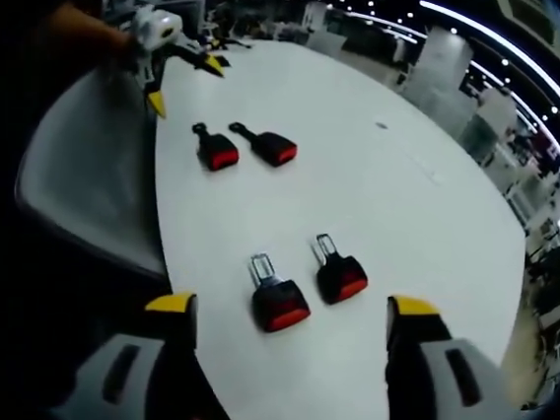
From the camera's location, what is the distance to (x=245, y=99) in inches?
19.75

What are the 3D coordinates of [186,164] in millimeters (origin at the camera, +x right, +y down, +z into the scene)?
(-156, -76, 319)

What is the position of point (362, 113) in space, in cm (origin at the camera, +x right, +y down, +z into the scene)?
(26.1, -30.5, 57.6)

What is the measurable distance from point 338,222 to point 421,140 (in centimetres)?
55.3

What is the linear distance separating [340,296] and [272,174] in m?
0.212

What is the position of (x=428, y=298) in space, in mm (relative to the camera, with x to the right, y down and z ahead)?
(222, 134, 235)

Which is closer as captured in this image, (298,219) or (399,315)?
(399,315)

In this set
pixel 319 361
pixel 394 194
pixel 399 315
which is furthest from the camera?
pixel 394 194

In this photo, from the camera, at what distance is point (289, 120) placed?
1.490 ft

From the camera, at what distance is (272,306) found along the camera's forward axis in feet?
0.609

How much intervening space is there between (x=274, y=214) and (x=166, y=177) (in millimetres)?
182

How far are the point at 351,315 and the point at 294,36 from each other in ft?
17.632

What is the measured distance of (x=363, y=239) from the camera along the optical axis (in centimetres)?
28.4

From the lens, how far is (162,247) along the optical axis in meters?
0.233

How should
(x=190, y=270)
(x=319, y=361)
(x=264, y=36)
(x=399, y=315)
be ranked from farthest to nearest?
(x=264, y=36) → (x=190, y=270) → (x=319, y=361) → (x=399, y=315)

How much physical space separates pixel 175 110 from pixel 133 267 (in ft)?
1.342

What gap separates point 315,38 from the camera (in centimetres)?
145.4

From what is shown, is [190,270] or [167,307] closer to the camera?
[167,307]

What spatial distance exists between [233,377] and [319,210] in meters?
0.246

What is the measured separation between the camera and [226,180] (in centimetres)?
30.9

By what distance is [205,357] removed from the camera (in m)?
0.163

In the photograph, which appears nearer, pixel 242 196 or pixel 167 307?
pixel 167 307

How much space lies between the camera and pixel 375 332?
0.201 meters
